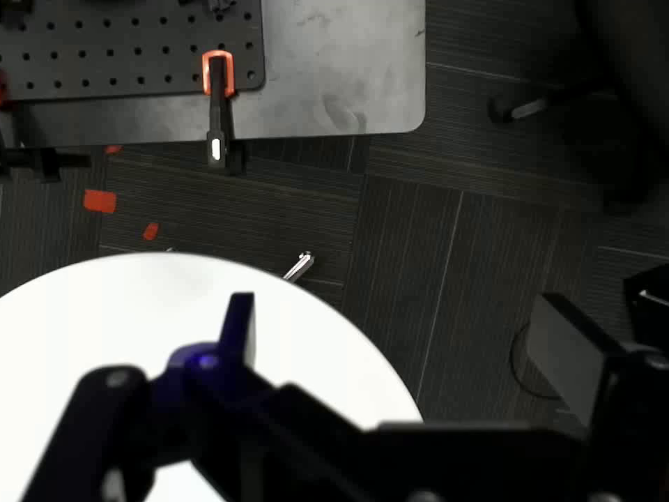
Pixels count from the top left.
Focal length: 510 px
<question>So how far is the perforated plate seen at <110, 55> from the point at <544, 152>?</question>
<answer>1212 millimetres</answer>
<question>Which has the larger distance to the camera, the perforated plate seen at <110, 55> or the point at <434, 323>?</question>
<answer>The point at <434, 323></answer>
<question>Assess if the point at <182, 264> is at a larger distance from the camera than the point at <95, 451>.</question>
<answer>Yes</answer>
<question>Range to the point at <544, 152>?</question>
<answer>1413 millimetres</answer>
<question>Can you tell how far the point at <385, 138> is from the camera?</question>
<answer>1362 millimetres</answer>
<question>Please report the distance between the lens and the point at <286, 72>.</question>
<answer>508 millimetres</answer>
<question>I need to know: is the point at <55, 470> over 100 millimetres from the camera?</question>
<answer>No</answer>
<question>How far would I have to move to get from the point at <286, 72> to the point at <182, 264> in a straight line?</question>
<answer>222 millimetres</answer>
